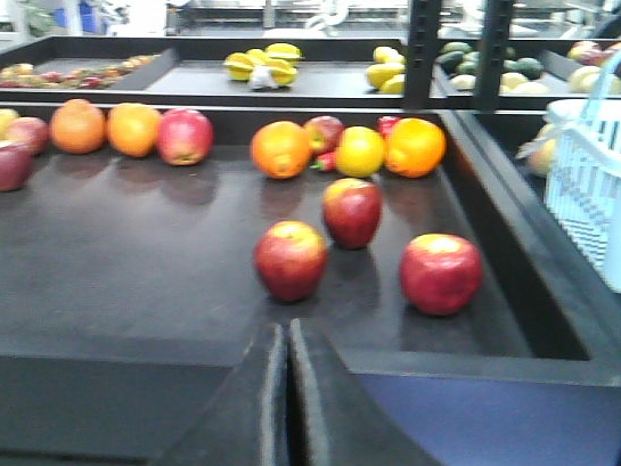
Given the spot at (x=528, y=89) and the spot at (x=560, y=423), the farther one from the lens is the spot at (x=528, y=89).
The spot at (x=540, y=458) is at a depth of 423 millimetres.
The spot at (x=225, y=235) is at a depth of 735 millimetres.
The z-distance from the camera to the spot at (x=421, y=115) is 1034 millimetres.
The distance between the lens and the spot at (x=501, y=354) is 528 millimetres.
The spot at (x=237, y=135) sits 1064 millimetres from the camera.
